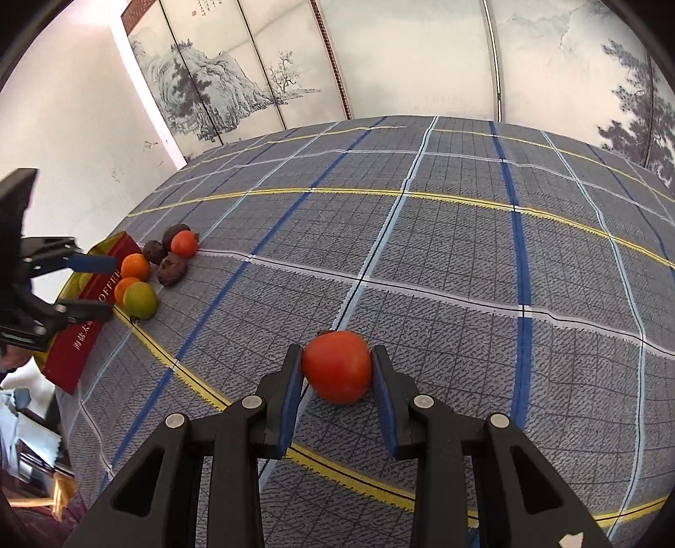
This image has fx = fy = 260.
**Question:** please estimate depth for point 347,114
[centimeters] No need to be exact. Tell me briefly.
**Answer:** Point 347,114 lies at roughly 74 cm from the camera.

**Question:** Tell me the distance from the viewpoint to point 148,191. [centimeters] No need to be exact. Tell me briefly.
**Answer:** In camera coordinates, point 148,191 has a depth of 141 cm.

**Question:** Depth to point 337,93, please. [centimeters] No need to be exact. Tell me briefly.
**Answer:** Seen from the camera, point 337,93 lies at a depth of 71 cm.

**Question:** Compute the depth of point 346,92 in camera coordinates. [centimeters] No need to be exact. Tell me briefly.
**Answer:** The z-distance from the camera to point 346,92 is 68 cm.

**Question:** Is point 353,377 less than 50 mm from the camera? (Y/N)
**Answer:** N.

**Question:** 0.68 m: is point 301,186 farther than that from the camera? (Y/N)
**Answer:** N.

